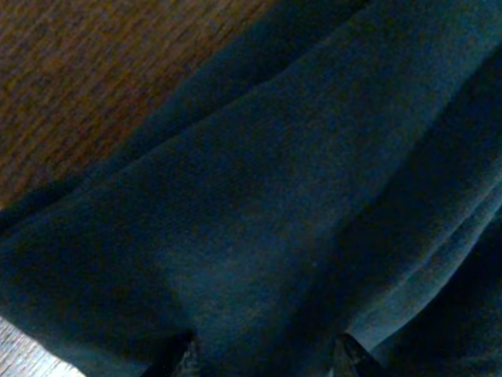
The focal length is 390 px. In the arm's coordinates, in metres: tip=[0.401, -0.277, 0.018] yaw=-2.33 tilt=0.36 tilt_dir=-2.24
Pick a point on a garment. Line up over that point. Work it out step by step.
Garment: at (378, 186)
Where the gripper would land: (250, 324)
Offset right in the picture ~ 0.039 m
Offset up in the picture ~ 0.033 m
Picture right, in the arm's axes = (cos(yaw), sin(yaw)) = (cos(-2.33), sin(-2.33)) = (-0.688, -0.725)
Picture up, in the arm's axes = (-sin(yaw), cos(yaw)) = (0.725, -0.688)
Move = offset right * picture right + offset up * picture up = 0.039 * (-0.688, -0.725) + 0.033 * (0.725, -0.688) = (-0.003, -0.051) m
Target = tip + move = (0.401, -0.277) + (-0.003, -0.051) = (0.398, -0.328) m
Length of the move = sqrt((-0.003)**2 + (-0.051)**2) = 0.051 m
Already lined up (within 0.02 m)? 0.051 >= 0.02, so no
